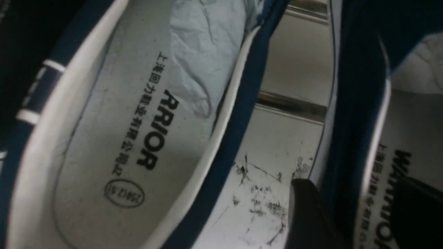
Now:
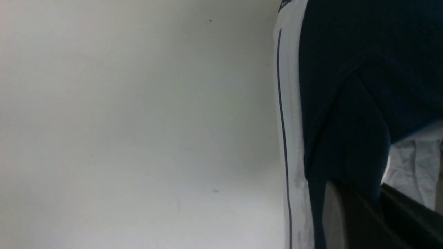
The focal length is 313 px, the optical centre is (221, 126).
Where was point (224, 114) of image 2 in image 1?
out of view
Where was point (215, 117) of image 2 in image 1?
out of view
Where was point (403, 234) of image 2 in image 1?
on the gripper
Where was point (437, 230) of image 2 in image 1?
on the gripper
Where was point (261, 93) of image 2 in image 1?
out of view
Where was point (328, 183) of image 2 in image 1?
on the gripper
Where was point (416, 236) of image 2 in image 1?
on the gripper
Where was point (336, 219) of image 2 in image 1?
on the gripper
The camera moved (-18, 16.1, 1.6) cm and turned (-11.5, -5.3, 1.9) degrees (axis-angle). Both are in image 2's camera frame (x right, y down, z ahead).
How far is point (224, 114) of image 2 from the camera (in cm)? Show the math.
Match in image 1: out of view, so can't triangulate
Depth ~ 24.1 cm
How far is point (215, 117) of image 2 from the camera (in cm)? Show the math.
Match in image 1: out of view, so can't triangulate
Depth ~ 24.1 cm
